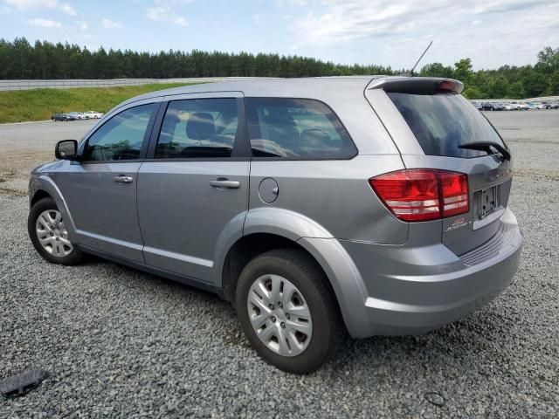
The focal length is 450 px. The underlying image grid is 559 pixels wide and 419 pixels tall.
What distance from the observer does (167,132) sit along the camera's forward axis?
344 centimetres

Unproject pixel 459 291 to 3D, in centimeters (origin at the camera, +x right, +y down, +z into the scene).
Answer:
(94, 43, 232)

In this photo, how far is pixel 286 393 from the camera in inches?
101

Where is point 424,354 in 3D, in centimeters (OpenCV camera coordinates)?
(95, 96, 294)

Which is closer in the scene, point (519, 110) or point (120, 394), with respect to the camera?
point (120, 394)

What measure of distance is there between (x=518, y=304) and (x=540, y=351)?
74 centimetres

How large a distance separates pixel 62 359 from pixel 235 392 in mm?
1210

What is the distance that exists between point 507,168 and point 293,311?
165 centimetres

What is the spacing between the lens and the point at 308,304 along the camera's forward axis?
2.53m

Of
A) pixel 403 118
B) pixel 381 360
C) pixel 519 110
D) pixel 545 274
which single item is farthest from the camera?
pixel 519 110

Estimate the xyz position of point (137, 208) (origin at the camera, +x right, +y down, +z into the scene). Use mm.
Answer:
(-1123, -10, 3539)

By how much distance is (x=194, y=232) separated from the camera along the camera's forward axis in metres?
3.16

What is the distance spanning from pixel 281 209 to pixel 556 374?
1936mm

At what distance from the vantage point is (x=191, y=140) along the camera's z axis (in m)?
3.25

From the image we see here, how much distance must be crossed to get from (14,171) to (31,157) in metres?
3.17

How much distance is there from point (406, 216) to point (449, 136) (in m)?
0.62

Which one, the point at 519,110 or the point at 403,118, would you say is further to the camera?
the point at 519,110

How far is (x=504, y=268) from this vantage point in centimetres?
264

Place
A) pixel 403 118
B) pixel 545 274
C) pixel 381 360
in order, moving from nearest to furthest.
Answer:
pixel 403 118 < pixel 381 360 < pixel 545 274

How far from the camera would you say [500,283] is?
2633 mm

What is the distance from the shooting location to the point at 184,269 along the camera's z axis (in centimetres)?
331

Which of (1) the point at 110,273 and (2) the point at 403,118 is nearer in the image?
(2) the point at 403,118

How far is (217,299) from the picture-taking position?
3.85 metres
